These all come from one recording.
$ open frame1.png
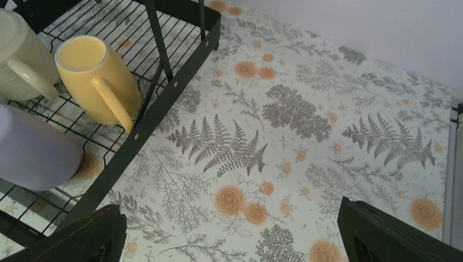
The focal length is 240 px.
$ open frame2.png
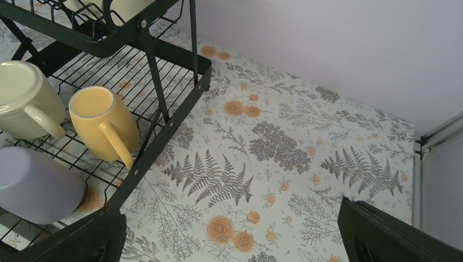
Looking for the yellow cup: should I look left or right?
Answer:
left
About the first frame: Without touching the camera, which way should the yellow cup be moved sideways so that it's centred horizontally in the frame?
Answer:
right
